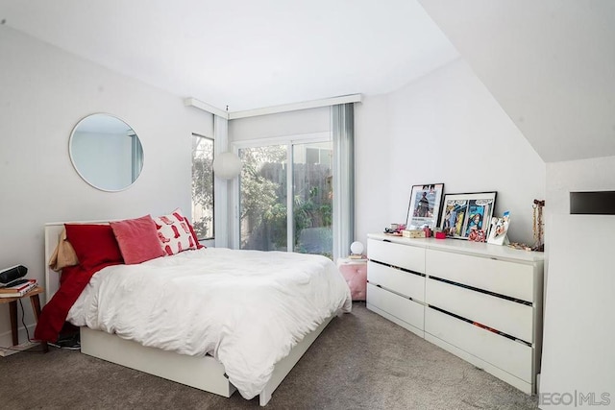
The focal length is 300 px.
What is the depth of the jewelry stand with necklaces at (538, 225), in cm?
214.1
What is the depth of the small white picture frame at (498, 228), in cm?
233.6
